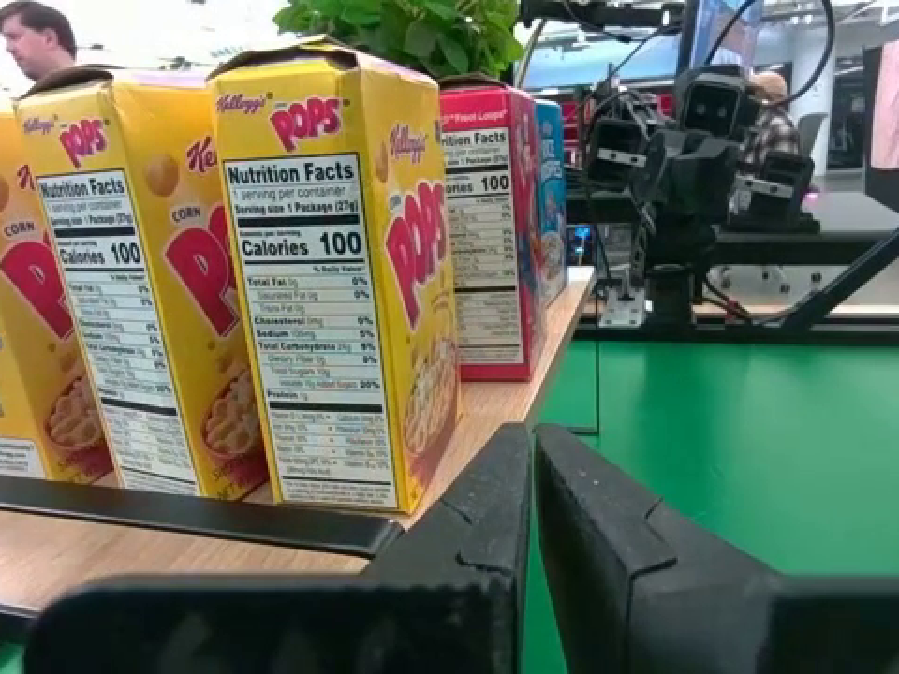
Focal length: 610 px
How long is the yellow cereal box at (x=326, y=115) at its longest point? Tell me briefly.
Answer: I'd say 12.2 centimeters.
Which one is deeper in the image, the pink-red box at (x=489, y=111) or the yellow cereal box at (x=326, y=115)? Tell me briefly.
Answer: The pink-red box is more distant.
